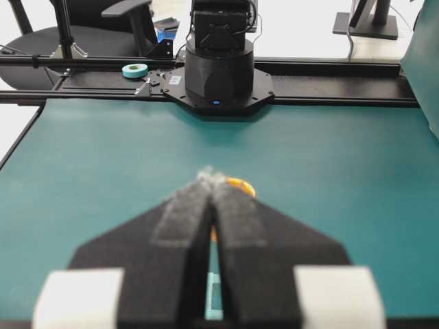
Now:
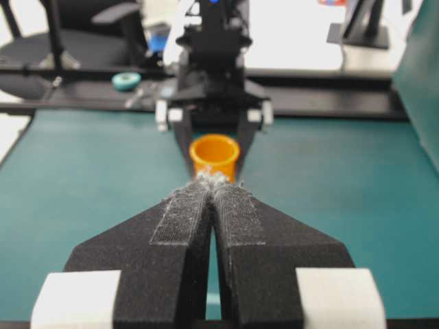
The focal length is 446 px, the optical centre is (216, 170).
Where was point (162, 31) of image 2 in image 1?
[171, 28]
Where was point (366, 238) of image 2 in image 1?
[376, 218]
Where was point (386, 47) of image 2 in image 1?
[394, 36]
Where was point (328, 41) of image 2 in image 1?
[334, 31]
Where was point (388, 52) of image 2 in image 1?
[396, 41]
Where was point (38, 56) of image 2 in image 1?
[47, 49]
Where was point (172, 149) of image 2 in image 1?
[181, 135]
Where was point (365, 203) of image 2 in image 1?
[375, 185]
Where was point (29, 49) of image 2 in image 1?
[38, 44]
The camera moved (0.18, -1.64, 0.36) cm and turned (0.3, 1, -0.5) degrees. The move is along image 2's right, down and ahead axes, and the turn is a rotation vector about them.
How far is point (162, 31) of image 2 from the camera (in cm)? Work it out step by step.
Match in image 1: (171, 28)
Lens distortion: small
Without the rotation = (171, 28) rotated by (-0.3, -1, 0.5) degrees = (164, 30)
Disparity in x = 164 − 162 = 2 px, too small to triangulate
Depth by eye ≈ 171.7 cm
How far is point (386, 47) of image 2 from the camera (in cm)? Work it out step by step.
Match in image 1: (394, 36)
Lens distortion: small
Without the rotation = (394, 36) rotated by (-0.3, -1, 0.5) degrees = (386, 41)
Disparity in y = 41 − 47 = -6 px, too small to triangulate
Depth by eye ≈ 103.7 cm
